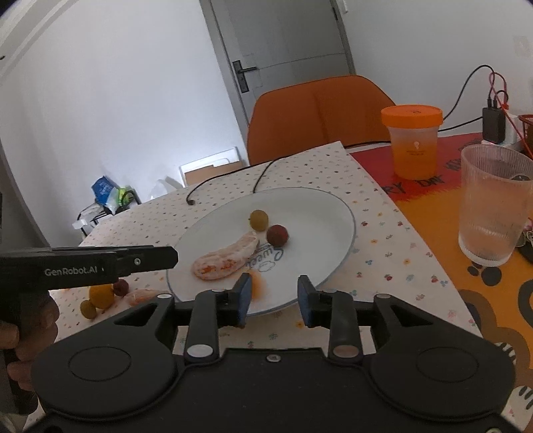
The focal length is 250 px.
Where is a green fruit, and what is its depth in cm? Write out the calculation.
Position in the image: (258, 217)
Endpoints: (259, 210), (259, 231)
Span in the image = 231 - 210 = 21 px
Real span ≈ 2.7 cm
Depth = focal length * real span / span in the image = 250 * 2.7 / 21 = 32.1 cm
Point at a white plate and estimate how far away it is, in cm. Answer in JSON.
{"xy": [319, 223], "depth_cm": 28.3}
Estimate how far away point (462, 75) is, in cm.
53.6
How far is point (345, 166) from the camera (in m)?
0.44
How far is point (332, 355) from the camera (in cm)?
5.5
